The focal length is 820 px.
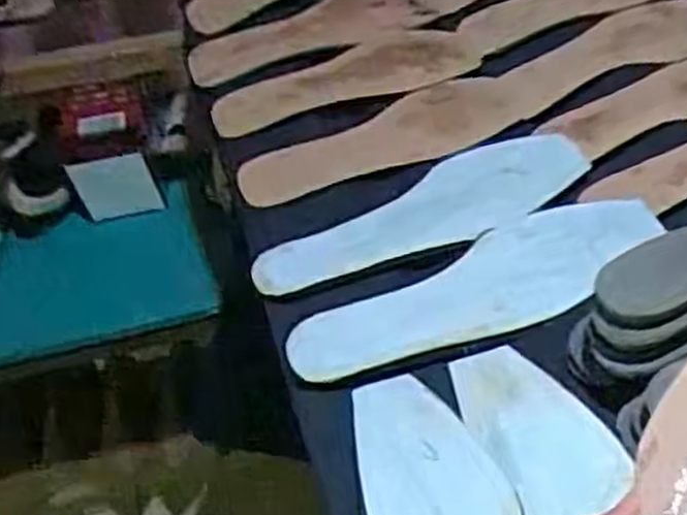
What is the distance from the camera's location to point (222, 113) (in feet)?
2.510

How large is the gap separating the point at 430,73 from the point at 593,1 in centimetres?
18.3

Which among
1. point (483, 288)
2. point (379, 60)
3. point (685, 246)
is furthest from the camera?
point (379, 60)

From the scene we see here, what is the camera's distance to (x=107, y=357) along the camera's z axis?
1153 millimetres

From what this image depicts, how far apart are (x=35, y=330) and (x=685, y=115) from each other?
0.850 metres

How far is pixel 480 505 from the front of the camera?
453 mm

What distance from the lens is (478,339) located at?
54.7 centimetres

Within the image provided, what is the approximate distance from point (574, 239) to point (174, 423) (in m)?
0.789

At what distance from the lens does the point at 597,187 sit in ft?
2.125

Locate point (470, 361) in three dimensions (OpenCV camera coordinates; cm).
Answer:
(8.4, 6.9, 53.7)

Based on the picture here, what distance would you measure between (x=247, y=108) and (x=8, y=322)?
54.7cm

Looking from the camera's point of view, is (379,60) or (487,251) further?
(379,60)

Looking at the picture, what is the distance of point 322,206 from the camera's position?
0.669m

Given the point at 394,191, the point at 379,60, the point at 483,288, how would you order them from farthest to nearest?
the point at 379,60
the point at 394,191
the point at 483,288

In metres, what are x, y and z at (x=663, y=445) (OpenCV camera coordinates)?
(0.129, 0.075, 0.310)

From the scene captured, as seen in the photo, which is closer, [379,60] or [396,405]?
[396,405]

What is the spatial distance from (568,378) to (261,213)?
0.293 metres

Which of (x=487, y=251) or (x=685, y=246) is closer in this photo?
(x=685, y=246)

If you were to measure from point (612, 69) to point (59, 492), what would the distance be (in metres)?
1.241

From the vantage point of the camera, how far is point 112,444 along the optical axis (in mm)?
1273

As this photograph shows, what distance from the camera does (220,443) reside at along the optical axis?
3.956 feet

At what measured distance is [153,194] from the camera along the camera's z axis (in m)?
1.123

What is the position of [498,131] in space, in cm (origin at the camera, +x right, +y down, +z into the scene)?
(13.1, -10.4, 69.2)
